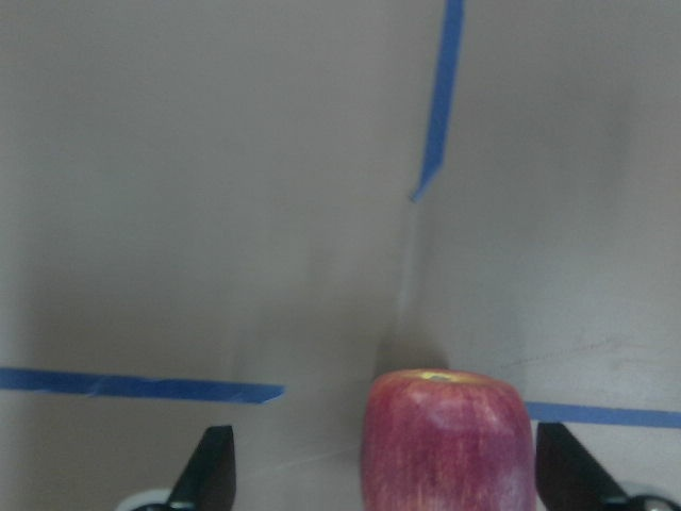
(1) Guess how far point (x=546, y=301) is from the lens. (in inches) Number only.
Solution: 11.2
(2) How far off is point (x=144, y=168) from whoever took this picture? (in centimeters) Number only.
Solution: 24.4
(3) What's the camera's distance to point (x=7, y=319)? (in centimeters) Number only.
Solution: 24.3
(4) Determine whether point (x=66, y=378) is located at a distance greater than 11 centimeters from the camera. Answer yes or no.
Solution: Yes.
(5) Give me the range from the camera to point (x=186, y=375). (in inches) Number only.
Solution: 10.2
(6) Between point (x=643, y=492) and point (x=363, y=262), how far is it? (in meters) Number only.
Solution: 0.241
